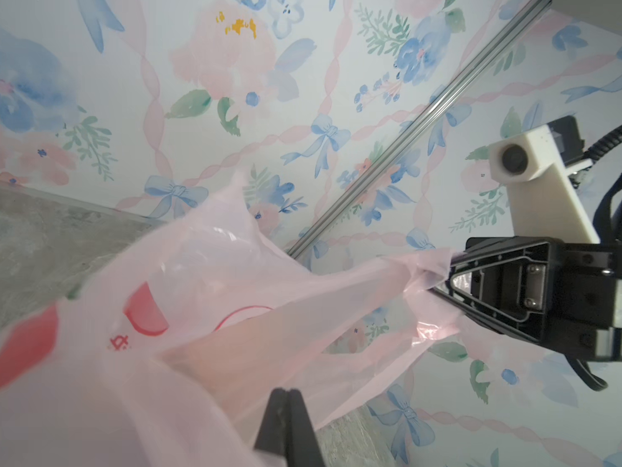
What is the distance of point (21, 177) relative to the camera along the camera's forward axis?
1.448 ft

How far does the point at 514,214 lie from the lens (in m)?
0.23

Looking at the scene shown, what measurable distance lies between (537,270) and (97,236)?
607 mm

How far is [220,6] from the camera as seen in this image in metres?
0.44

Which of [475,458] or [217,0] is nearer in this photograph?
[217,0]

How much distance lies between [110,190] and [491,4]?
0.96 meters

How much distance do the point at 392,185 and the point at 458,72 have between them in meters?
0.33

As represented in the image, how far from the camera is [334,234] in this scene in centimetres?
99.7

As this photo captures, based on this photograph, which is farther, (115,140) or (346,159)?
(346,159)

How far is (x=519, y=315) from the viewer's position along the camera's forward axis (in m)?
0.20

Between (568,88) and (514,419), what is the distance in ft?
2.35

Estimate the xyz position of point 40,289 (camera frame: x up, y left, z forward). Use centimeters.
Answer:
(-7.3, 37.9, 36.1)

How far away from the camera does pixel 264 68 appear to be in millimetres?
547

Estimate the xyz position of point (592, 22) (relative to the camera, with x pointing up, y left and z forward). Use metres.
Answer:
(0.451, -0.640, 0.705)

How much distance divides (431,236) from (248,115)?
57.4 centimetres

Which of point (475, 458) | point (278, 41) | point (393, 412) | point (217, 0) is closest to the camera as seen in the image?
point (217, 0)

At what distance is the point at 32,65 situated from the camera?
0.36 meters

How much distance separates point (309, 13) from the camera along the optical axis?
1.711 feet

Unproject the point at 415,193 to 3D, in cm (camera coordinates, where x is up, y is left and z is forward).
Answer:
(10.9, -30.6, 86.5)

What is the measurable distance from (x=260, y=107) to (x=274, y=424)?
611 millimetres

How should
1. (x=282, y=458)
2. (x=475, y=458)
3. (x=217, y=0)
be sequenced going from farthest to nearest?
(x=475, y=458) > (x=217, y=0) > (x=282, y=458)

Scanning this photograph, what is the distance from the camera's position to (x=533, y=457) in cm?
61.3
